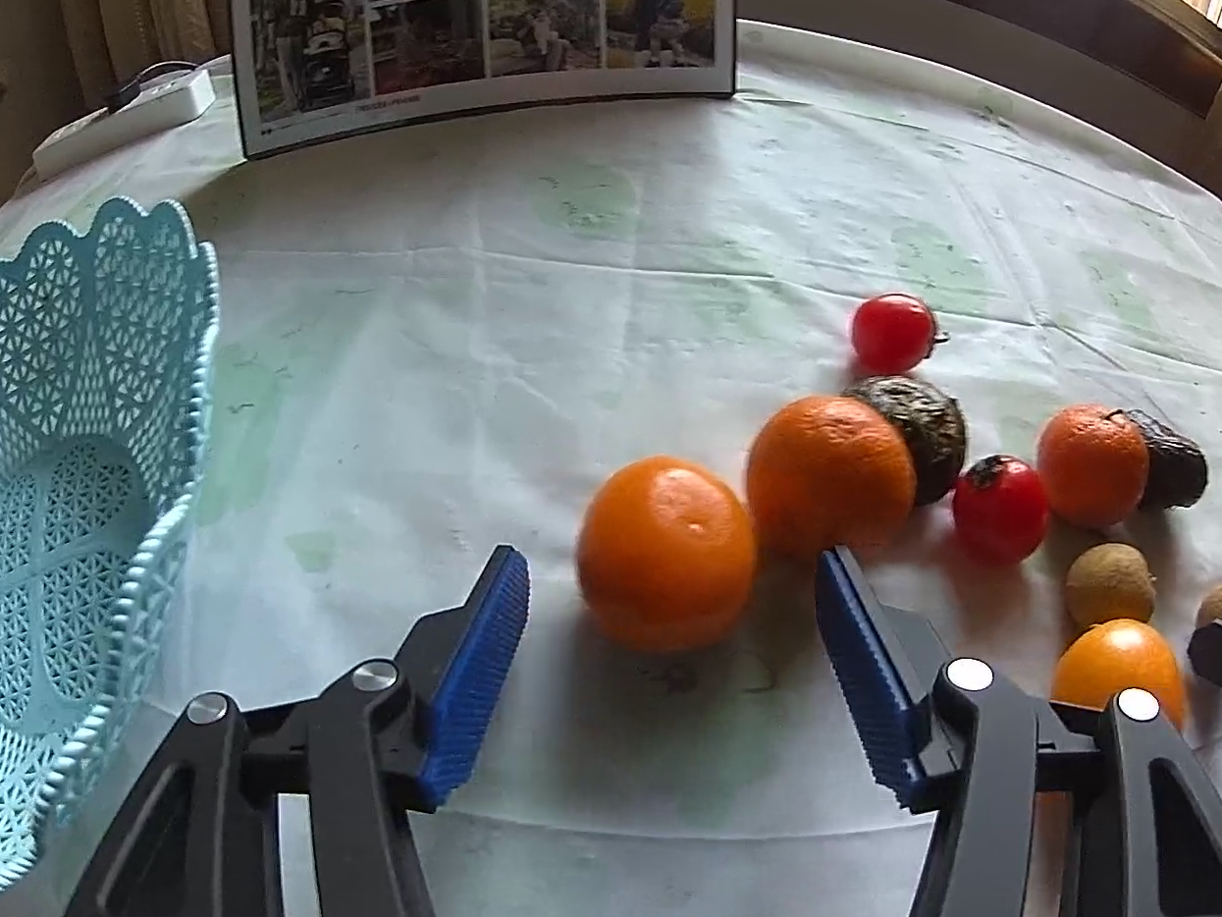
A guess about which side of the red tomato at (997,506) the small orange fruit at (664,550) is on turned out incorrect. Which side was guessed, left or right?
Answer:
Right
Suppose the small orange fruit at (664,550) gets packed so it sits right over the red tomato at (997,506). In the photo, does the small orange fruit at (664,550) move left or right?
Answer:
Right
